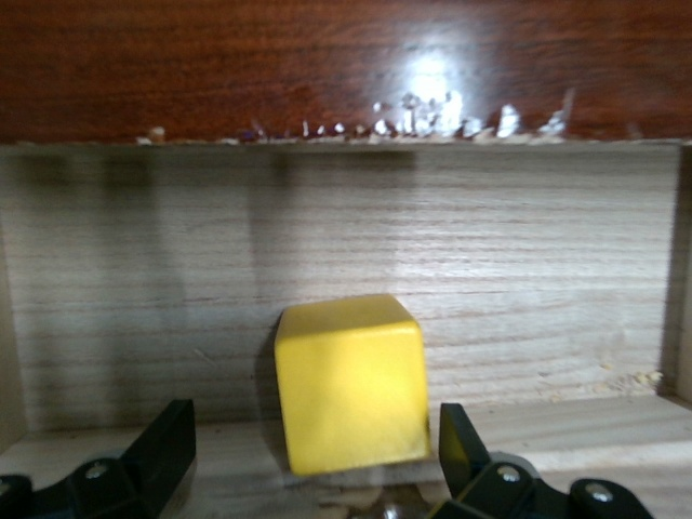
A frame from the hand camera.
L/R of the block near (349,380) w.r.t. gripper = right
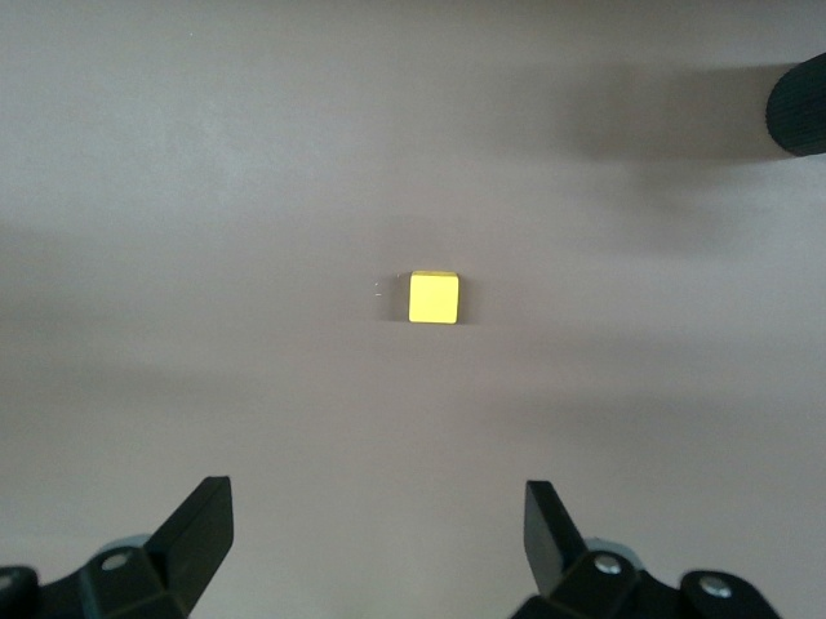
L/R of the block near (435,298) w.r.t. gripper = right
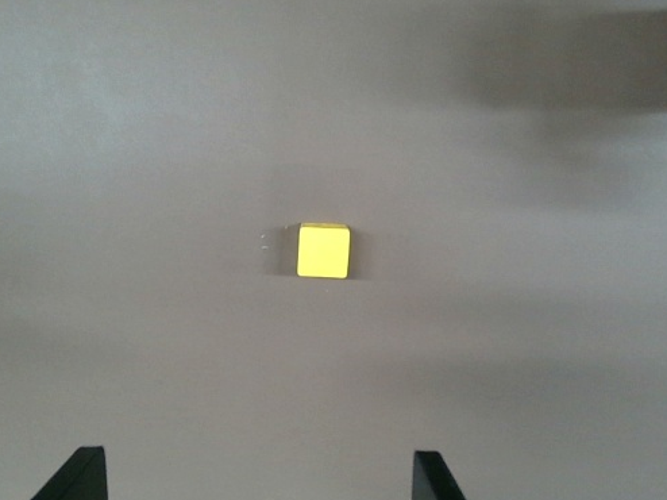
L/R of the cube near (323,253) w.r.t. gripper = right
